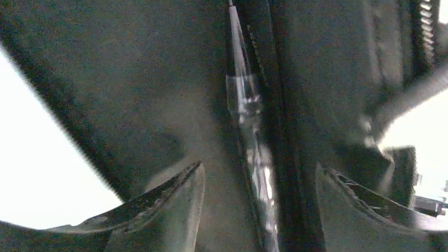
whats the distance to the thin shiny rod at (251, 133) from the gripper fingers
Around 2.2 cm.
